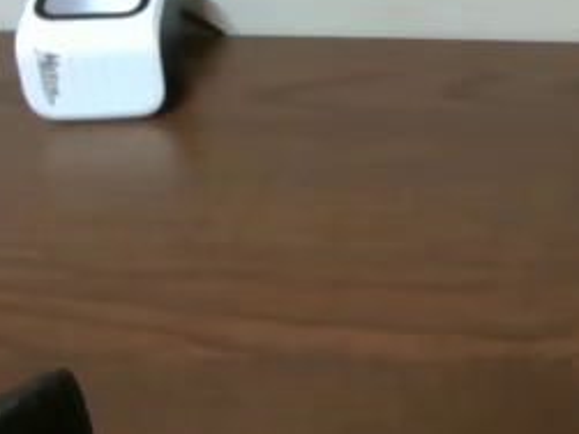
Q1. What's the camera depth reading for the surface at (349, 370) in centimetres? No need to be exact. Say it as you would aloud.
A1. thirty-two centimetres

Q2. I'm trying to figure out how much farther back the surface at (10, 51) is than the surface at (215, 188). Any idea in centimetres? No need to be exact. Say it as you would aloud.
A2. nineteen centimetres

Q3. What distance separates the surface at (215, 188) from the surface at (349, 370) in centimetres? No need to be exact. Say it as you would aloud.
A3. sixteen centimetres

Q4. The surface at (153, 264) is how far from the surface at (365, 8) in centimetres? No need to be exact. Say it as you would aloud.
A4. thirty centimetres

Q5. Please identify which of the surface at (153, 264) and the surface at (365, 8) is nearest the camera.
A5. the surface at (153, 264)

